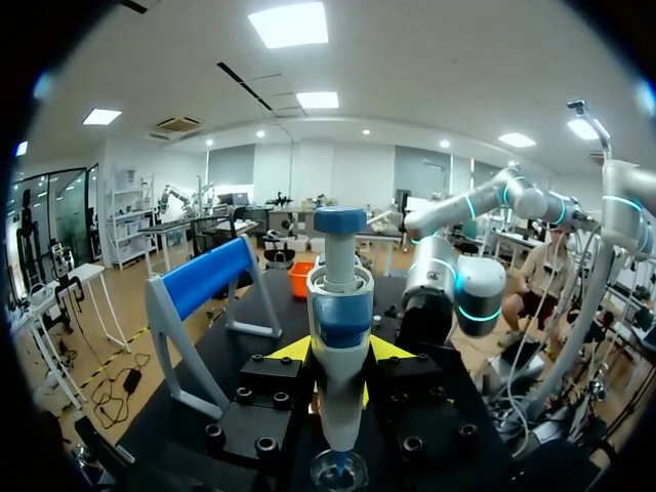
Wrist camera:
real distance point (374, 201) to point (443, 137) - 2.39 m.
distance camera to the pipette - 0.09 m.
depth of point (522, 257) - 4.22 m.
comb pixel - No comb in view.
